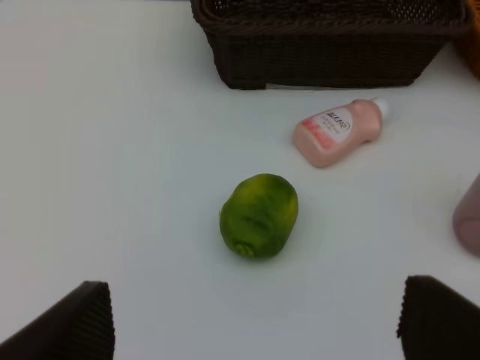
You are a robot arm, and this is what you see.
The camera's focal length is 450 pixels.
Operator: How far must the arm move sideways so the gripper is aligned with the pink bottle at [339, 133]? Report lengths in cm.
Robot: 8.9cm right
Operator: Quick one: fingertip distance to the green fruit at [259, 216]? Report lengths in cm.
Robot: 23.4cm
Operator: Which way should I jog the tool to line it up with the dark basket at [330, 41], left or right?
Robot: Right
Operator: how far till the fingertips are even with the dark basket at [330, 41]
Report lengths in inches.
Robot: 14.2in
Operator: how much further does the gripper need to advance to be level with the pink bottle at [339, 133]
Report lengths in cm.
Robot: 31.6cm
